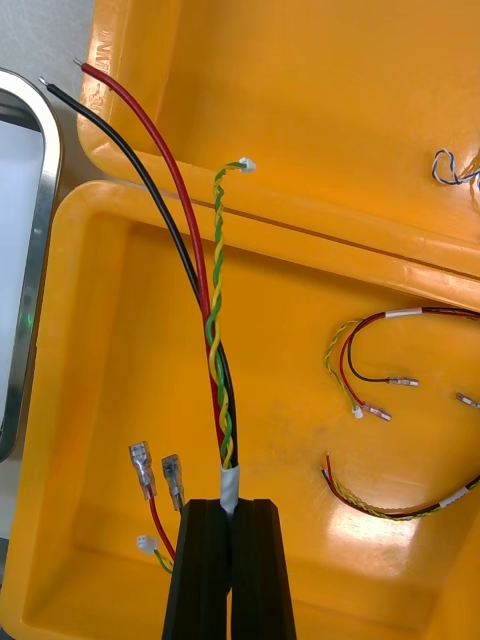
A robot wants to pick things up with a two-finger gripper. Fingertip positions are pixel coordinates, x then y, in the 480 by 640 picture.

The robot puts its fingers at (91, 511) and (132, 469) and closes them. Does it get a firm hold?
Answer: No

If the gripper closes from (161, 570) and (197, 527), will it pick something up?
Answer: No

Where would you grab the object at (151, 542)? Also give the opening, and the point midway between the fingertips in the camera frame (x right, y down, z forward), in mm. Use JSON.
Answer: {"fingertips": [[123, 508], [183, 556]], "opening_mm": 62, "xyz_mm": [-60, 166, 306]}

